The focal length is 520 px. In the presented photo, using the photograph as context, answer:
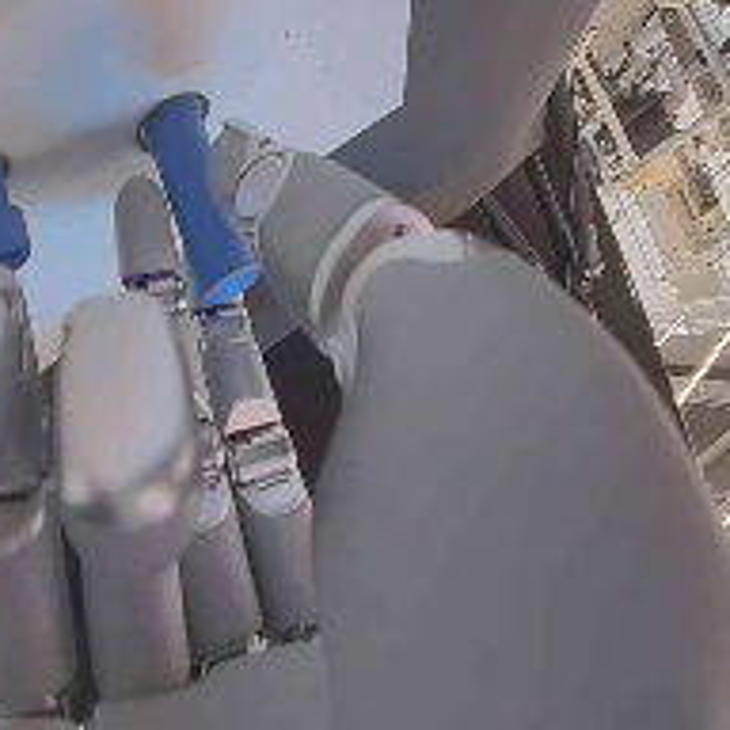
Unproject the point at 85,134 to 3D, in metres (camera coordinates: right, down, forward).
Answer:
(-0.068, -0.044, 0.109)

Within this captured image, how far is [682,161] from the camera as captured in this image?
8.821 ft

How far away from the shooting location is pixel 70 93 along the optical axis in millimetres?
95

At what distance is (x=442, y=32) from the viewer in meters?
0.185

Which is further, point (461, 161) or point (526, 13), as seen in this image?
point (461, 161)

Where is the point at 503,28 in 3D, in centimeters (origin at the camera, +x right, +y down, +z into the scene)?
(6.5, -12.4, 21.2)

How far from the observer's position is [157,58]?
10.7cm

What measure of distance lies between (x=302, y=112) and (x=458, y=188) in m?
0.322

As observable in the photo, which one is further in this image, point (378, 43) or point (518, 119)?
point (518, 119)

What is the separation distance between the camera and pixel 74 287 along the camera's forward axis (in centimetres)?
17.1

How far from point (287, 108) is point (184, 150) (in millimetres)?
58

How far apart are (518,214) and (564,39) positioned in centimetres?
40.7

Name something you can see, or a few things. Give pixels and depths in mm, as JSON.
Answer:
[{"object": "blue peg", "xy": [192, 199], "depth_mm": 121}]

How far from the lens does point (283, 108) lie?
6.45 inches

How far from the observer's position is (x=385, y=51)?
0.172 meters

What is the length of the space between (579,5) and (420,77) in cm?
10.8

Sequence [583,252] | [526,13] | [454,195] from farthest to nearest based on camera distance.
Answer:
[583,252], [454,195], [526,13]

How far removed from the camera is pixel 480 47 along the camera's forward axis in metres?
0.219
